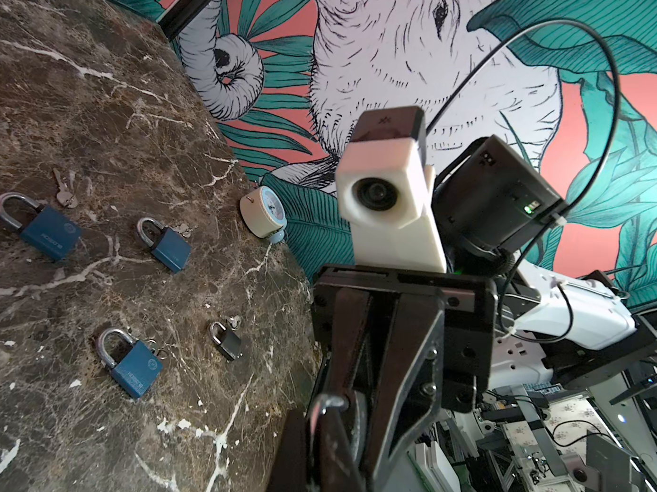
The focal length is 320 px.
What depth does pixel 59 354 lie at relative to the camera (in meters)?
0.25

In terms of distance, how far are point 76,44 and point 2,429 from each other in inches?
17.27

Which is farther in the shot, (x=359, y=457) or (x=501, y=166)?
(x=501, y=166)

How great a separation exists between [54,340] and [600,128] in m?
0.86

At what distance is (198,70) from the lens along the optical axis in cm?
72.1

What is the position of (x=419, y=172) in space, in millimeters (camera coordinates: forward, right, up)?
(137, 38, 29)

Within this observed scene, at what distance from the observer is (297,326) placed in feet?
1.98

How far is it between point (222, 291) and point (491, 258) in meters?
0.36

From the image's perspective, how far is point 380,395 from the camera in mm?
134

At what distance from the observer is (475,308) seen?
172mm

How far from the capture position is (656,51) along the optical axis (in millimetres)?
571

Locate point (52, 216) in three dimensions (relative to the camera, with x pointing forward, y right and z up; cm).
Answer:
(27.4, -25.0, 2.5)

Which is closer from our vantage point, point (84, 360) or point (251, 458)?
point (84, 360)

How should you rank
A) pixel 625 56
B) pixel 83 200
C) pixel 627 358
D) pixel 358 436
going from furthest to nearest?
pixel 625 56 > pixel 627 358 > pixel 83 200 > pixel 358 436

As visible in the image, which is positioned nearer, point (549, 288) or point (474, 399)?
point (474, 399)

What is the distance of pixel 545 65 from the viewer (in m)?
0.60

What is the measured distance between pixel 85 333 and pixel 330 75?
0.62m

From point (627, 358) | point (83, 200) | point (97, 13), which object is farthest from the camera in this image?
point (97, 13)

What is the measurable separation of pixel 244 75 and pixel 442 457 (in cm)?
100.5

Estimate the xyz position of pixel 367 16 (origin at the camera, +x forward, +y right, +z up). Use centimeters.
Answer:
(63.4, 7.4, 42.7)

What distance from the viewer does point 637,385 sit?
579 millimetres

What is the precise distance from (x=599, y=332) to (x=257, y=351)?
1.359 feet

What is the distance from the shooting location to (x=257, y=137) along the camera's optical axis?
0.74 m
